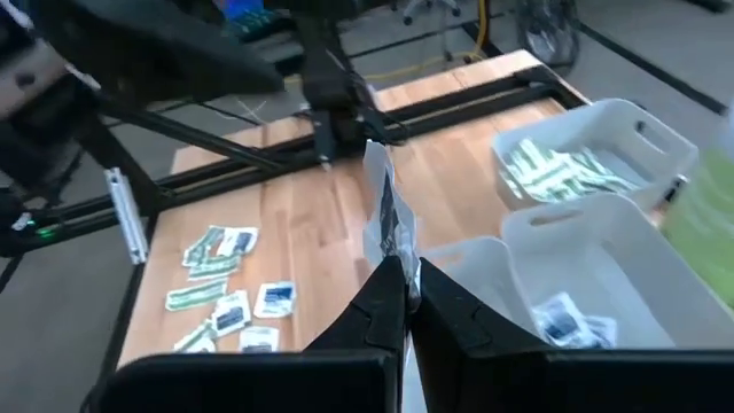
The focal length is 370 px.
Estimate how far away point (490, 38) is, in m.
2.44
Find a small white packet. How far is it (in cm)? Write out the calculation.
Pixel: (276, 296)
Edges: (257, 299), (294, 299)
Size in pixels = 294 - 257 = 37 px
Real size ≈ 5.0 cm
Distance from the camera = focal length · real size / size in pixels = 370 · 5.0 / 37 = 50.0 cm
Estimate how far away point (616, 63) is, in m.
2.09
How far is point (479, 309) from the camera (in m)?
0.07
